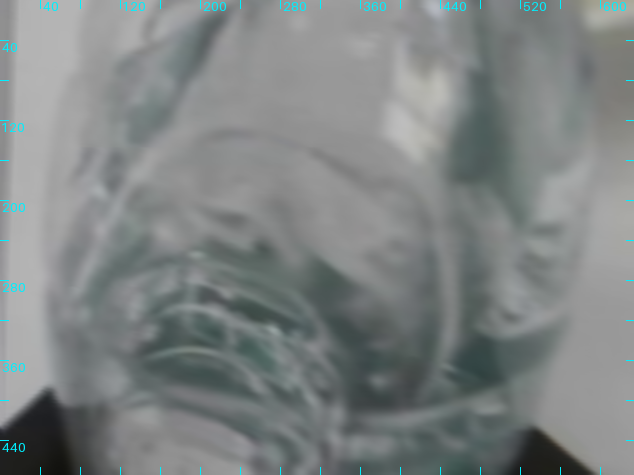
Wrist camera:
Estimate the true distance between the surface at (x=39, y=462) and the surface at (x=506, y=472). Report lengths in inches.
Approximately 2.2 inches.
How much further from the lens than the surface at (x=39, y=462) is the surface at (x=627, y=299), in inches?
by 4.7 inches
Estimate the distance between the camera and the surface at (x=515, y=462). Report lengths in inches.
Around 3.5 inches.
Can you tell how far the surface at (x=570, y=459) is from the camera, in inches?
The camera is 3.6 inches from the surface at (x=570, y=459).
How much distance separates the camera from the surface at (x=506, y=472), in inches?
3.6 inches from the camera.
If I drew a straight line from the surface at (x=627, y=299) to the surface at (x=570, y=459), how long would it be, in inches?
It's about 5.0 inches.
